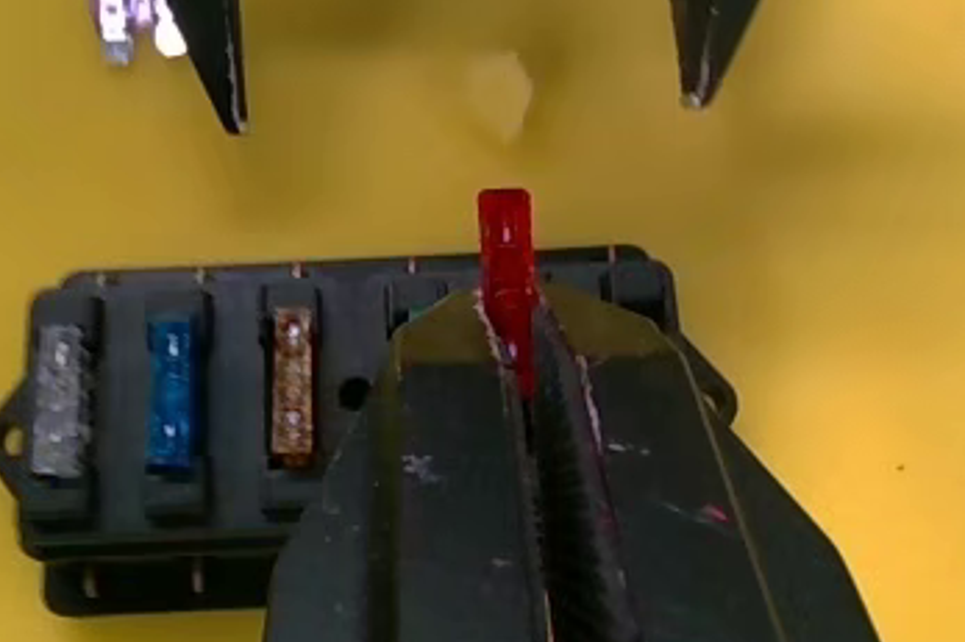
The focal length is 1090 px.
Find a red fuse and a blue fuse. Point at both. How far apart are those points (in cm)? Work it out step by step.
Red fuse: pixel (290, 387), depth ~ 14.7 cm
Blue fuse: pixel (173, 426), depth ~ 14.5 cm
Difference in the image plane ~ 1.6 cm
Depth difference = 14.7 - 14.5 = 0.2 cm
Total distance = sqrt(difference in the image plane**2 + depth difference**2) = sqrt(1.6**2 + 0.2**2) = 1.6 cm
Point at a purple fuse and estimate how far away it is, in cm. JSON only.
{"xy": [129, 9], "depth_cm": 19.3}
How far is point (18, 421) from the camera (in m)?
0.16
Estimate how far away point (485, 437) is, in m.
0.07
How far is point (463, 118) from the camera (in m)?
0.19
